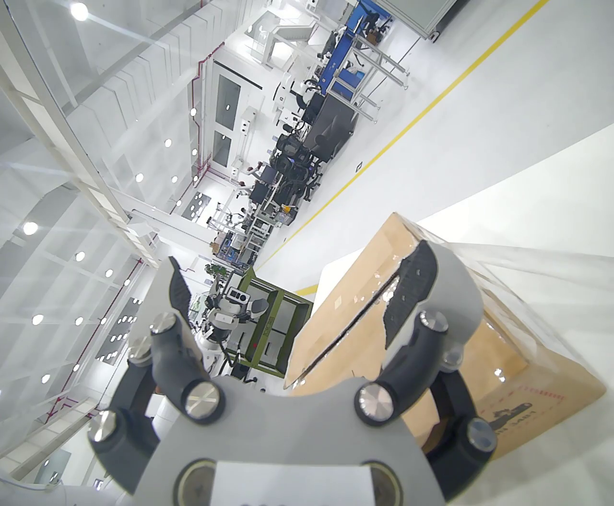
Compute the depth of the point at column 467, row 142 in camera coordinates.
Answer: 1.42 m
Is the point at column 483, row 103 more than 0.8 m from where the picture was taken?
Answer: yes
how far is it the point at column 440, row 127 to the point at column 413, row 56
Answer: 2.08 m
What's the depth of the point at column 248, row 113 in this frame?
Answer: 5.54 m
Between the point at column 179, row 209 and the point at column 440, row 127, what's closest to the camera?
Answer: the point at column 440, row 127
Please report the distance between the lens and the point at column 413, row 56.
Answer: 2.95 m
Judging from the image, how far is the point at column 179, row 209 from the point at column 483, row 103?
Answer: 6.45 m
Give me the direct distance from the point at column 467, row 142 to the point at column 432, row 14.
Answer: 2.08 m
